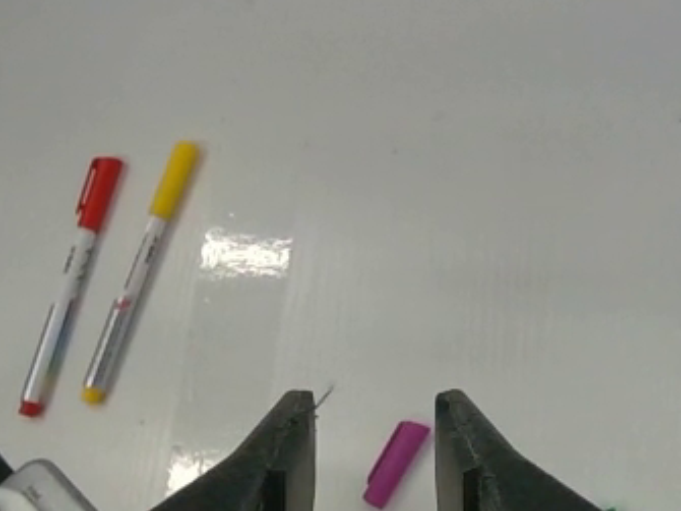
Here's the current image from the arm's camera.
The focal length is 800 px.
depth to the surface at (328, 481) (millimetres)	358
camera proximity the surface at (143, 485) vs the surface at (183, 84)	surface at (143, 485)
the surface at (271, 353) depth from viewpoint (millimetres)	384
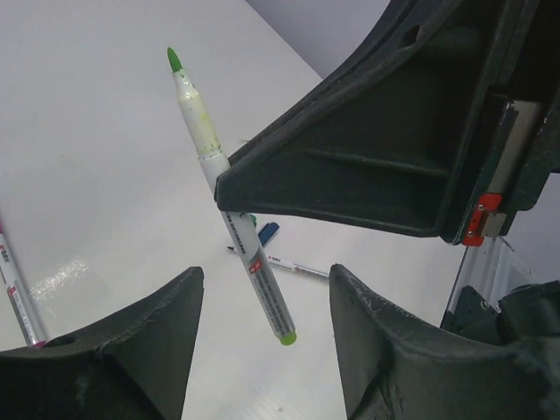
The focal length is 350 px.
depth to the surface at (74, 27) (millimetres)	423
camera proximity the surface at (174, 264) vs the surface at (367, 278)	surface at (174, 264)
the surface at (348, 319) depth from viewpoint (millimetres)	109
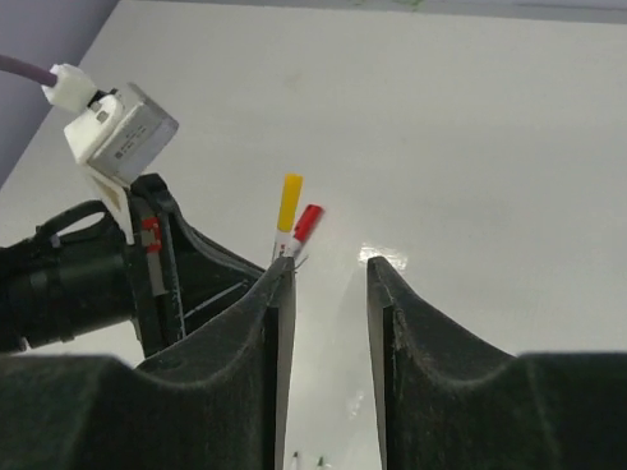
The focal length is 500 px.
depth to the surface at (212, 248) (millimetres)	323
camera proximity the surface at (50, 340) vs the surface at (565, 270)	surface at (50, 340)
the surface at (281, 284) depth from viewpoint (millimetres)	119
